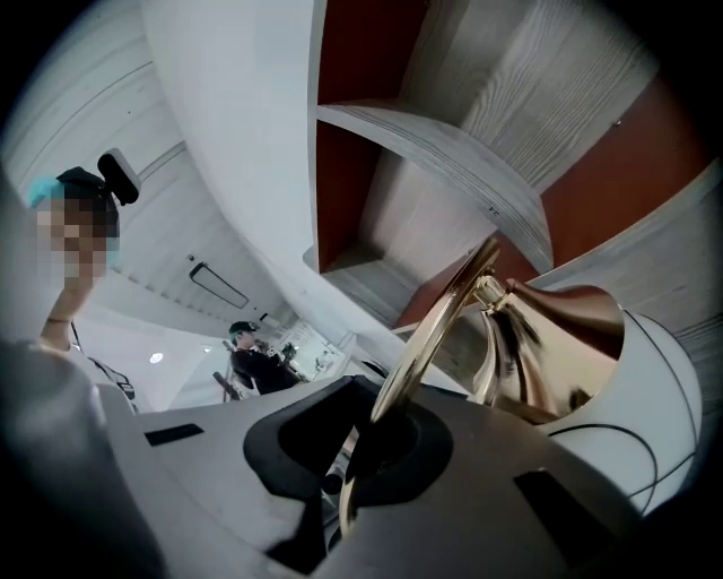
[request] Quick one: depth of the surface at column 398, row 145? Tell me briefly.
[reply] The range from the camera to the surface at column 398, row 145 is 94 millimeters.
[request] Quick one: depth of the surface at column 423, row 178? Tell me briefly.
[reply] The range from the camera to the surface at column 423, row 178 is 222 millimeters.
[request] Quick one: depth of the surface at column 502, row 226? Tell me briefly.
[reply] The range from the camera to the surface at column 502, row 226 is 90 millimeters.
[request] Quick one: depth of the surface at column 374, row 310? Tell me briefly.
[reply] The range from the camera to the surface at column 374, row 310 is 385 millimeters.
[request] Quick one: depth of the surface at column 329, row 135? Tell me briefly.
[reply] The range from the camera to the surface at column 329, row 135 is 128 millimeters.
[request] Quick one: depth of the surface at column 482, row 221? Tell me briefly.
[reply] The range from the camera to the surface at column 482, row 221 is 210 millimeters.
